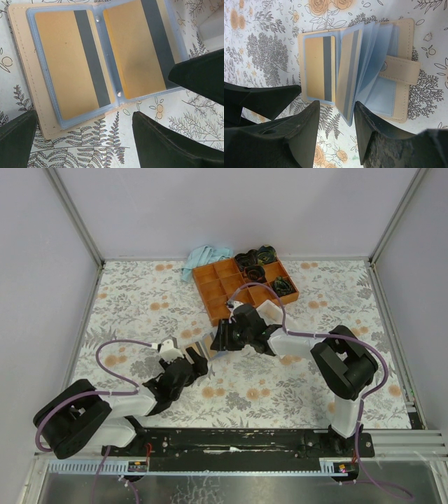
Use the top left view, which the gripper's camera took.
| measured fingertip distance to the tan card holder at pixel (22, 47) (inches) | 3 |
